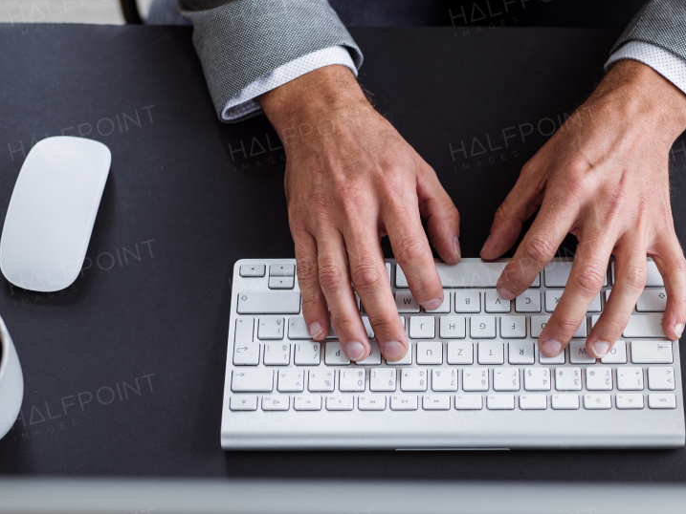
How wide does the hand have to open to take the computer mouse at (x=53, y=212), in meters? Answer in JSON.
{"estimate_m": 0.057}

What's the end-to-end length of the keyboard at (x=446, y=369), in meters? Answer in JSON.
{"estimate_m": 0.270}

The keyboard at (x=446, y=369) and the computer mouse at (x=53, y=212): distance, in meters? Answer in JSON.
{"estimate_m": 0.275}

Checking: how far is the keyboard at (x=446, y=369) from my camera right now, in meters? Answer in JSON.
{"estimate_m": 0.675}

